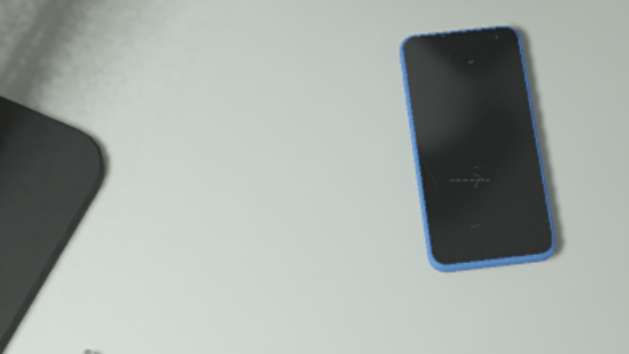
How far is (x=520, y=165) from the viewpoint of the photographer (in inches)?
40.88

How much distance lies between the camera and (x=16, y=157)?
1.052 m

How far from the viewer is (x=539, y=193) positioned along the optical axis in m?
1.031

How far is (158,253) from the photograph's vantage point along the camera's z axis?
40.74 inches
